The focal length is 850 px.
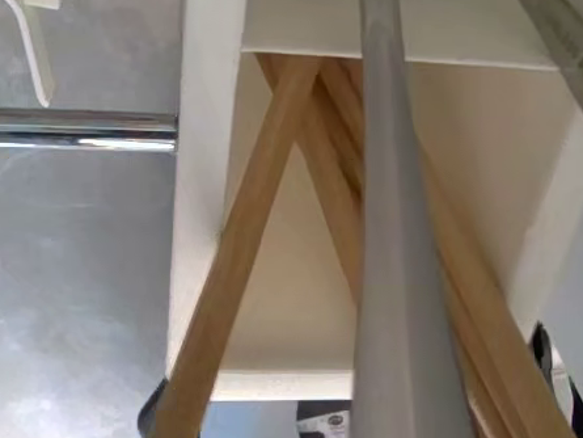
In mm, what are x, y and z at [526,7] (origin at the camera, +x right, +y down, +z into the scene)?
(42, -38, 158)

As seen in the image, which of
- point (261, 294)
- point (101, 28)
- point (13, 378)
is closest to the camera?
point (261, 294)

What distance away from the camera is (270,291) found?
19.0 cm

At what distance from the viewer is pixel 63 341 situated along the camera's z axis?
951 millimetres

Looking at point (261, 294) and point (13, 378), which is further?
point (13, 378)

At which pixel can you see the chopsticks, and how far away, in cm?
(208,304), 15.1 cm

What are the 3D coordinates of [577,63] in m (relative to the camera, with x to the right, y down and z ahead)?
(0.048, -0.026, 0.148)

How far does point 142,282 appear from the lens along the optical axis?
910mm

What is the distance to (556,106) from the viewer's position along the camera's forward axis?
0.166 m

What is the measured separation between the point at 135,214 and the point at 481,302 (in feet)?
2.299

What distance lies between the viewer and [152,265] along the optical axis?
0.902 meters

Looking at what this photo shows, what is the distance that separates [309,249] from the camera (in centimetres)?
19.5

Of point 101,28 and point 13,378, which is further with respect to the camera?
point 13,378

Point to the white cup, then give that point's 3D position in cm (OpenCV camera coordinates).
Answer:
[208, 175], at (-1.5, -0.8, 15.5)

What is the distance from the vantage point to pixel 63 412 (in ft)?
3.348

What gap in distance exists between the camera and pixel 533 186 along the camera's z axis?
17.4cm

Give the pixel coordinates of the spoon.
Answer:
[400, 331]

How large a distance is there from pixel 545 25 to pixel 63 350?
0.881 m

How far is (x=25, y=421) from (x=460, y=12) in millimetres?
979

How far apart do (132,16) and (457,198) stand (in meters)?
0.559
